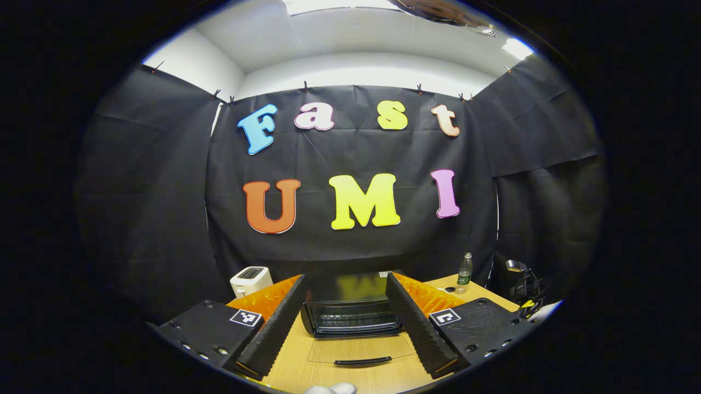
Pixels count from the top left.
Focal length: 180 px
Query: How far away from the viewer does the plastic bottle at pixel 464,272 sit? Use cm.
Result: about 50.9 cm
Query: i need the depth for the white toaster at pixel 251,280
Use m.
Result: about 0.499 m
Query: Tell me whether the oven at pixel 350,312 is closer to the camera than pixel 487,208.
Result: yes
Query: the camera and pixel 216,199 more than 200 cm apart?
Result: no
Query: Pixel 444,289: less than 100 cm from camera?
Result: yes
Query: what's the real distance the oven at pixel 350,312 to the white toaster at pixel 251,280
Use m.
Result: about 0.372 m
